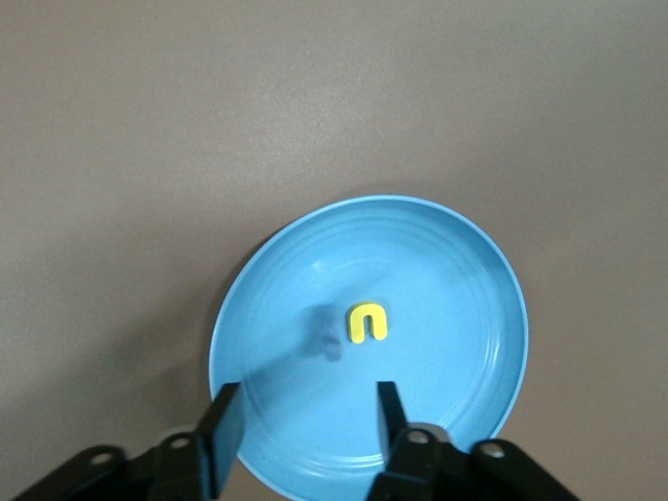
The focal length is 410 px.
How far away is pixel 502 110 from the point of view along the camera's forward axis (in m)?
0.262

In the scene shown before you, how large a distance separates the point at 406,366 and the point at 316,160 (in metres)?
0.146

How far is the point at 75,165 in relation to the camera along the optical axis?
21.6cm

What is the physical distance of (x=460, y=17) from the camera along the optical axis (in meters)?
0.248

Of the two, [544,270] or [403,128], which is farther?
[544,270]

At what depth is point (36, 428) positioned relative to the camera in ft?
0.752

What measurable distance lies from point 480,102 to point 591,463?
0.960 ft

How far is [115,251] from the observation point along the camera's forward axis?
226 mm

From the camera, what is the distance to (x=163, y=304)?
0.771 feet

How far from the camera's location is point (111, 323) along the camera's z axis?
0.230m

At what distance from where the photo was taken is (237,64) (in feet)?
0.742

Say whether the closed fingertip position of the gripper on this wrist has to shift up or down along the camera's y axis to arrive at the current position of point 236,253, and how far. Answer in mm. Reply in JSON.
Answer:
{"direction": "up", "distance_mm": 59}

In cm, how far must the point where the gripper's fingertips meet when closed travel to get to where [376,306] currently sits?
9.8

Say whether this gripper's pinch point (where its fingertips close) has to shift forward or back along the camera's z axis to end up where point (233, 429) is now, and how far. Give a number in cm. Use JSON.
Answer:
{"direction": "back", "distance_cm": 2.2}

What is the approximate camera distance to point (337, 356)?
255 millimetres

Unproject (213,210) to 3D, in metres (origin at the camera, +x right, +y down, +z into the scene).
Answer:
(-0.071, -0.024, 0.234)

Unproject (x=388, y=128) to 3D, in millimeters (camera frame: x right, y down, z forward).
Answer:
(32, -76, 249)

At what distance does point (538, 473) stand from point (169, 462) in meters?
0.092

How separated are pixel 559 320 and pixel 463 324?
0.269 ft

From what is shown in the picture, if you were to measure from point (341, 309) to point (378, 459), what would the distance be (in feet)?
0.349

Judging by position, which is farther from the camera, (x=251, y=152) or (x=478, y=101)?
(x=478, y=101)

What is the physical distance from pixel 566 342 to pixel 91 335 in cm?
31.9

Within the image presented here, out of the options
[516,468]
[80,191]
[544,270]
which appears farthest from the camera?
[544,270]

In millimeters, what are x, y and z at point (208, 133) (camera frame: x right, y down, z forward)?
(-72, -68, 228)

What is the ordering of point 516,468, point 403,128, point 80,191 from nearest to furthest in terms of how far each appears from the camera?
point 516,468, point 80,191, point 403,128

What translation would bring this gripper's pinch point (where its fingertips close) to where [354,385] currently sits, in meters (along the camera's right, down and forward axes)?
(0.023, 0.027, 0.097)
